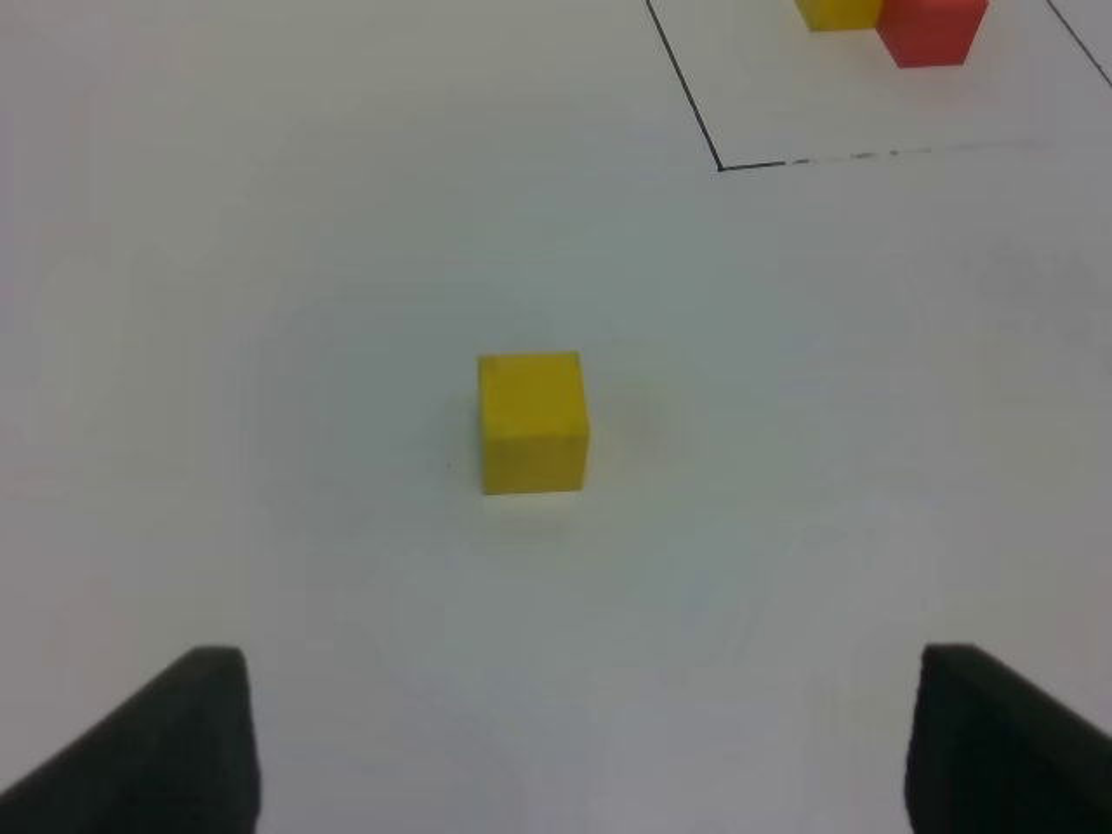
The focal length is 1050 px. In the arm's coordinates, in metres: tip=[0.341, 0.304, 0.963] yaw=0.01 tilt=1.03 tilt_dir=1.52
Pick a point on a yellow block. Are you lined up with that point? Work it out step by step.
Yellow block: at (534, 424)
Spot straight below the gripper: below the picture
Offset right in the picture ≈ 0.006 m
Offset up in the picture ≈ 0.174 m
Picture right, in the arm's axes = (cos(yaw), sin(yaw)) = (cos(0.01), sin(0.01)) = (1.000, 0.010)
Picture up, in the arm's axes = (-sin(yaw), cos(yaw)) = (-0.010, 1.000)
Move = offset right × picture right + offset up × picture up = 0.006 × (1.000, 0.010) + 0.174 × (-0.010, 1.000) = (0.004, 0.174) m
Goal = tip + move = (0.341, 0.304) + (0.004, 0.174) = (0.345, 0.478) m
Length of the move = √(0.004² + 0.174²) = 0.174 m
Lined up (within 0.02 m)? 0.174 ≥ 0.02, so no
